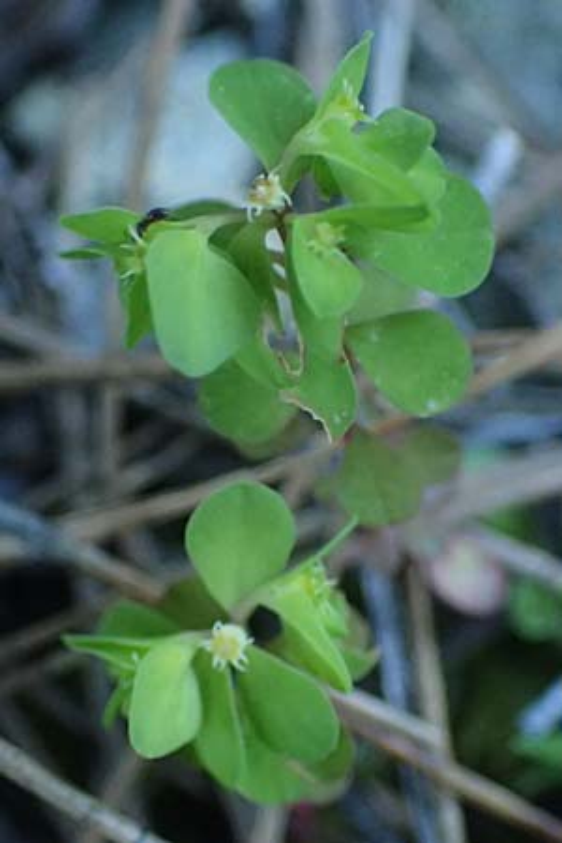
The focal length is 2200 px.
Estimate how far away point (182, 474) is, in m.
0.337
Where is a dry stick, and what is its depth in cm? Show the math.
Position in the image: (182, 497)
Endpoints: (68, 529), (332, 450)
Apparent size = sqrt((332 - 68)^2 + (529 - 450)^2) = 276 px
True size: about 3.8 cm
Distance from the camera = focal length * true size / apparent size = 2200 * 3.8 / 276 = 30.3 cm
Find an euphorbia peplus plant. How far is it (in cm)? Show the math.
Position in the image: (253, 383)
Endpoints: (225, 782), (366, 40)
Apparent size = sqrt((366 - 225)^2 + (782 - 40)^2) = 755 px
True size: about 8.0 cm
Distance from the camera = focal length * true size / apparent size = 2200 * 8.0 / 755 = 23.3 cm
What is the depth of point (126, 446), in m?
0.340
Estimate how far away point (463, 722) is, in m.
0.315
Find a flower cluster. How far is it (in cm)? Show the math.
Position in the image: (236, 669)
Endpoints: (214, 493), (259, 800)
Apparent size = sqrt((259 - 214)^2 + (800 - 493)^2) = 310 px
True size: about 3.4 cm
Distance from the camera = focal length * true size / apparent size = 2200 * 3.4 / 310 = 24.1 cm
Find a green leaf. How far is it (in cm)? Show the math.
Position in the image: (197, 302)
Endpoints: (173, 231), (218, 364)
Apparent size = sqrt((218 - 173)^2 + (364 - 231)^2) = 140 px
True size: about 1.4 cm
Distance from the camera = focal length * true size / apparent size = 2200 * 1.4 / 140 = 22.0 cm
